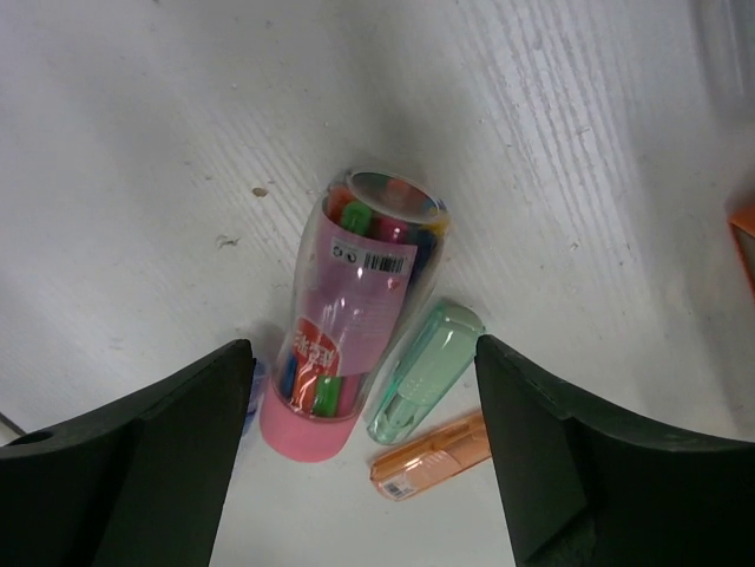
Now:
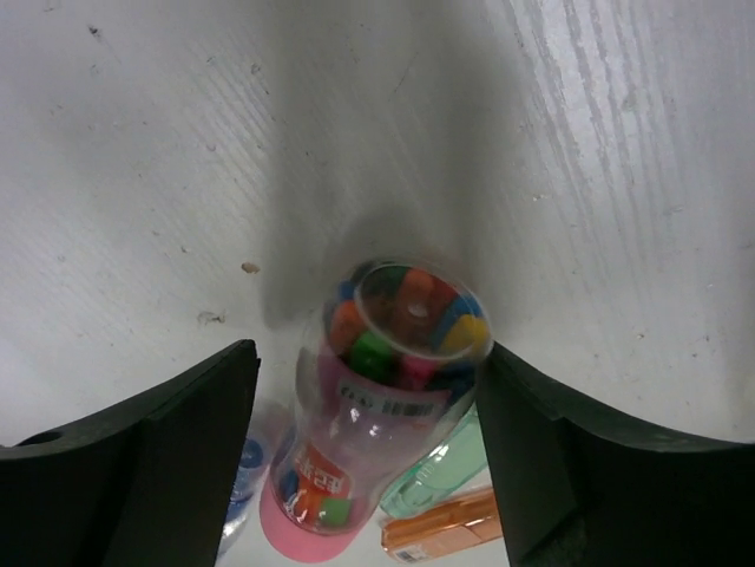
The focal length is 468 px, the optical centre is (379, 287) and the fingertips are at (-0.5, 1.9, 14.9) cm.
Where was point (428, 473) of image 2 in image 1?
[410, 388]
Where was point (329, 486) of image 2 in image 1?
[321, 359]
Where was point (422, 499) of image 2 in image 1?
[405, 419]
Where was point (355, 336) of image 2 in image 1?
[345, 203]
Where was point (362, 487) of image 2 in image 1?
[351, 363]
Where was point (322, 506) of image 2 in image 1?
[317, 387]
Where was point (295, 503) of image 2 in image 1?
[294, 391]
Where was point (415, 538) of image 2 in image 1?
[401, 467]
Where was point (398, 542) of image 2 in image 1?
[385, 474]
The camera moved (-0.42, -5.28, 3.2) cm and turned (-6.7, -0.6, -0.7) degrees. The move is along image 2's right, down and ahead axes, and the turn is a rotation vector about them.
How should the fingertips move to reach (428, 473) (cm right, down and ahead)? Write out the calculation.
In image 1: (410, 388)
Lens distortion: small
With the camera's turn undone = (410, 388) rotated by (6.7, 0.6, 0.7) degrees = (413, 332)
Parallax in y = 332 - 473 = -141 px
Pixels from centre = 332 - 287 = 45 px
Depth = (focal length * move down - pixels from centre * move ahead) / parallax = (468 * (-5.28) - 45 * 3.2) / (-141) = (-2471.04 - 144) / (-141) = -2615.04 / (-141) = 18.5 cm
Right of the camera = (x - centre x) * depth / focal length = (428 - 379) * 18.5 / 468 = 1.9 cm
Down from the camera = (y - centre y) * depth / focal length = (473 - 287) * 18.5 / 468 = 7.4 cm
From the fingertips = (right, down, depth) - fingertips = (1.9, 7.4, 18.5) - (-0.5, 1.9, 14.9) = (2.4, 5.5, 3.6) cm
Between the fingers? no
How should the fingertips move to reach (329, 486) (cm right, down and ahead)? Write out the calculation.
In image 1: (321, 359)
Lens distortion: small
With the camera's turn undone = (321, 359) rotated by (6.7, 0.6, 0.7) degrees = (326, 303)
Parallax in y = 303 - 486 = -183 px
Pixels from centre = 303 - 287 = 16 px
Depth = (focal length * move down - pixels from centre * move ahead) / parallax = (468 * (-5.28) - 16 * 3.2) / (-183) = (-2471.04 - 51.2) / (-183) = -2522.24 / (-183) = 13.8 cm
Right of the camera = (x - centre x) * depth / focal length = (329 - 379) * 13.8 / 468 = -1.5 cm
Down from the camera = (y - centre y) * depth / focal length = (486 - 287) * 13.8 / 468 = 5.9 cm
From the fingertips = (right, down, depth) - fingertips = (-1.5, 5.9, 13.8) - (-0.5, 1.9, 14.9) = (-1.0, 4.0, -1.1) cm
Between the fingers? maybe
